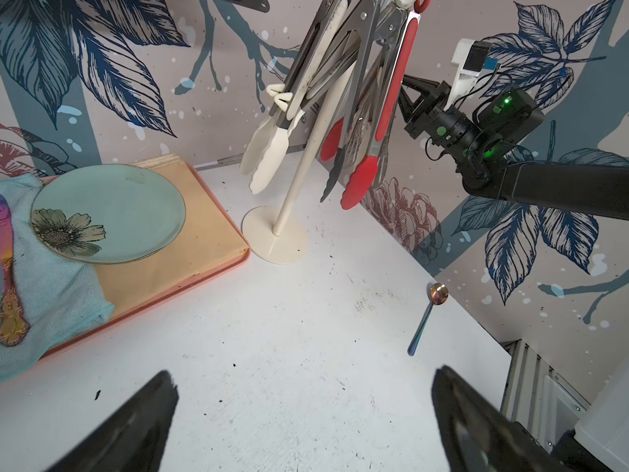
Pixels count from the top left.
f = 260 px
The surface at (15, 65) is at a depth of 31 cm.
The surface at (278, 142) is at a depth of 32 cm.
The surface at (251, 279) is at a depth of 45 cm.
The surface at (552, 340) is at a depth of 63 cm.
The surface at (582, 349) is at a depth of 60 cm.
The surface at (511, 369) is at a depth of 61 cm.
